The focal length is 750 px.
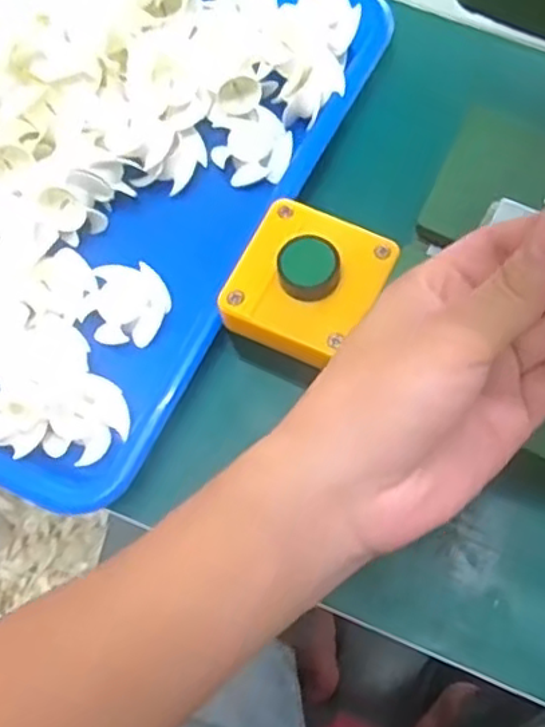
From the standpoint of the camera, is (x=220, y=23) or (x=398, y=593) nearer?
(x=398, y=593)

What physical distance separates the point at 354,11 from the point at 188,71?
0.330 ft

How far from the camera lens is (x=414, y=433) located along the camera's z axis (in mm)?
241

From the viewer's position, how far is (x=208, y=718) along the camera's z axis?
0.516m

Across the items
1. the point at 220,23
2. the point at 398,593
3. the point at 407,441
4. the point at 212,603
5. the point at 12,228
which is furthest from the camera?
the point at 220,23

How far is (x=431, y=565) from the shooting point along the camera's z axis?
355 millimetres

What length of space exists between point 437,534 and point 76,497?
17.3 cm

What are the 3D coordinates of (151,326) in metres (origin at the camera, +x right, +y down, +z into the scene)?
(-0.061, -0.019, 0.402)

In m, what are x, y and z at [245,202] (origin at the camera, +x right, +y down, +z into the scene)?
(-0.014, -0.089, 0.427)

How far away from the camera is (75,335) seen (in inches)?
15.80

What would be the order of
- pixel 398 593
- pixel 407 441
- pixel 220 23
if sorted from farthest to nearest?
pixel 220 23 → pixel 398 593 → pixel 407 441

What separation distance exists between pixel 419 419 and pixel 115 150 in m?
0.244

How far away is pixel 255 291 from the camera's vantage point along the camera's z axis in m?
0.355

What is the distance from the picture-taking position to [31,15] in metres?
0.432

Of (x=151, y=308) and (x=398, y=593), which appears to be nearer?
(x=398, y=593)

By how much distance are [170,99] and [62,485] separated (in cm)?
21.1

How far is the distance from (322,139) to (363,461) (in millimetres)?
227

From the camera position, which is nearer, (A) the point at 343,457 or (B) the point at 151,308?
(A) the point at 343,457

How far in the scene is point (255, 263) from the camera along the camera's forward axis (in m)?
0.358

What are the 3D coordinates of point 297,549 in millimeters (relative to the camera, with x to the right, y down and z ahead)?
(9, 64, 255)

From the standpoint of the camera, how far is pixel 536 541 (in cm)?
35.4

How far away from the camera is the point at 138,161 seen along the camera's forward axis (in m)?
0.418

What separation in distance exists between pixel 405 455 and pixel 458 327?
46 mm
